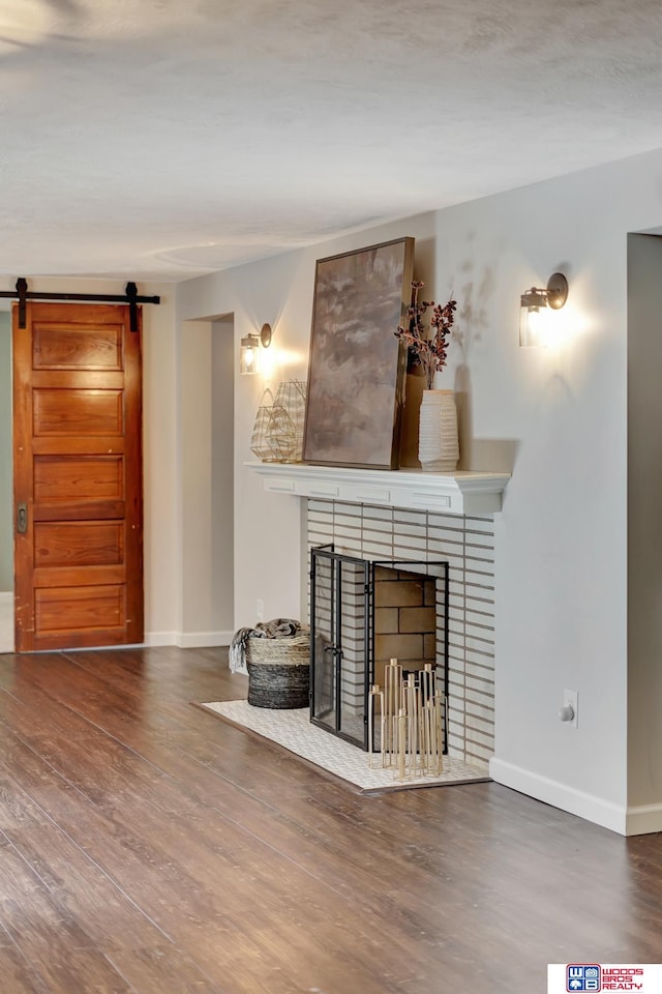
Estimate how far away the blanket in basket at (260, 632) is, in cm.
628.9
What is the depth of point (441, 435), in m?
4.926
